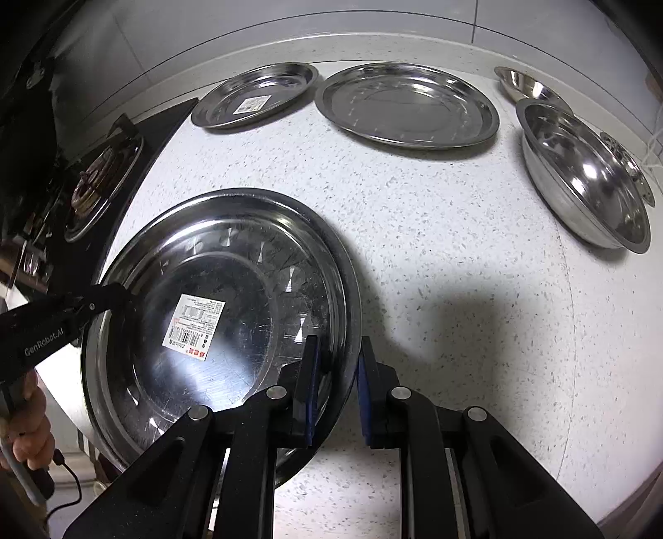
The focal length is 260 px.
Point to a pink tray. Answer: This image doesn't seem to have a pink tray in it.
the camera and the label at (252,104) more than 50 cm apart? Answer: No.
